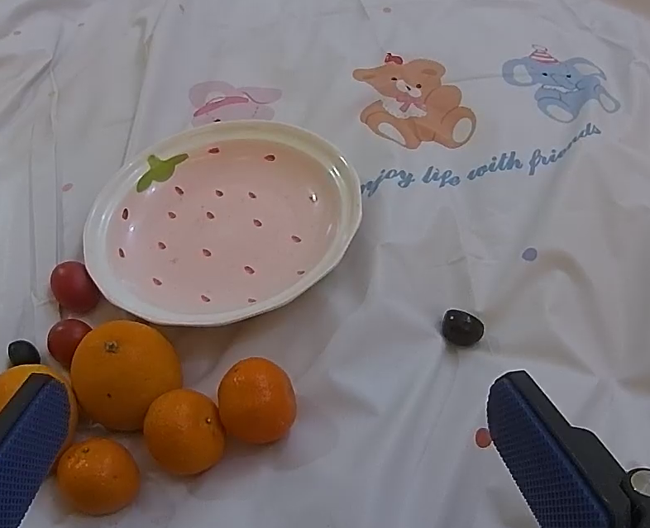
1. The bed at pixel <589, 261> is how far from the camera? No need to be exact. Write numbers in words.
thirty-one centimetres
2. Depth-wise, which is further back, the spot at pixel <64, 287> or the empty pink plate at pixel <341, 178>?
the empty pink plate at pixel <341, 178>
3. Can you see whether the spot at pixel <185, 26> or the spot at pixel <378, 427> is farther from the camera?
the spot at pixel <185, 26>
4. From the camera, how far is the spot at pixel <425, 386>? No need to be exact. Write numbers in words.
twenty-seven centimetres
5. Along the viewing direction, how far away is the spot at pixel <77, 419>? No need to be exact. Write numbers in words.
twenty-six centimetres
